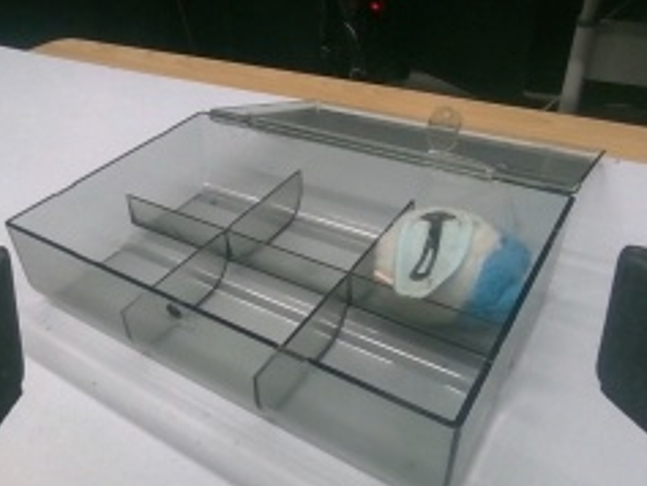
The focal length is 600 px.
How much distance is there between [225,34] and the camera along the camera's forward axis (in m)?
1.861

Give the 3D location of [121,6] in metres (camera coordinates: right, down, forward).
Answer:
(-0.461, -0.540, 1.291)

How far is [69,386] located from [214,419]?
0.187 ft

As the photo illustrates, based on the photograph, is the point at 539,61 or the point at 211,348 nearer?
the point at 211,348

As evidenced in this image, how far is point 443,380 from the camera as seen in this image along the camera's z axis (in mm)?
210

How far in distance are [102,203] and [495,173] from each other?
16.7 cm

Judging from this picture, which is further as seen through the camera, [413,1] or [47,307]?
[413,1]

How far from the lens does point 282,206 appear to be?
0.283 meters

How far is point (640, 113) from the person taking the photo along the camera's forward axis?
1834mm

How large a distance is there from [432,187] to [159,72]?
38.1 cm

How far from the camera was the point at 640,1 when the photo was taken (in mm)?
1647

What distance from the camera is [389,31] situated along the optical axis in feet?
7.026

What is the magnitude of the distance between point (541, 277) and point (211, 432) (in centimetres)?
12.1

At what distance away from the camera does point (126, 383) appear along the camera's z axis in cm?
21.1

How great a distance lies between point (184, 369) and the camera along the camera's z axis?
0.690 feet

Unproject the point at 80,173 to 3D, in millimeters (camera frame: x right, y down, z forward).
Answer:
(-148, -42, 345)

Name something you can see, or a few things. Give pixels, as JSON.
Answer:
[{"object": "smoky clear compartment box", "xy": [285, 309]}]

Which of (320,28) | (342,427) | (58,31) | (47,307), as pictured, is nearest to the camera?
(342,427)
